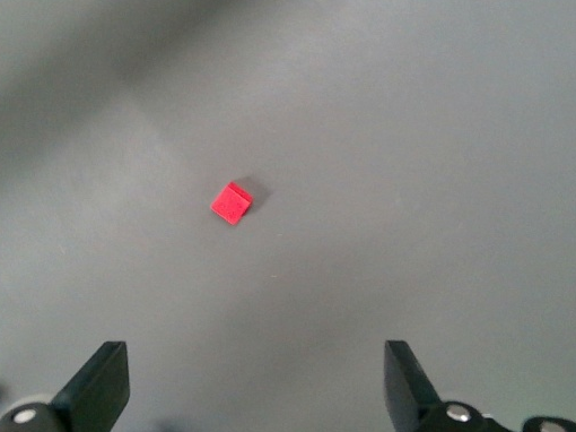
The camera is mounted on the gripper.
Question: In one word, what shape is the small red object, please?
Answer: Cube

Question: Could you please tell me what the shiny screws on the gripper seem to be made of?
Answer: The screws seem to be made of metal.

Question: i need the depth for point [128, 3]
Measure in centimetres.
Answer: 52.0

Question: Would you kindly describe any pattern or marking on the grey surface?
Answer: The grey surface is mostly plain, with soft, blurry shadows across it.

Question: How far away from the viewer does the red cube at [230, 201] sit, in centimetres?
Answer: 55.4

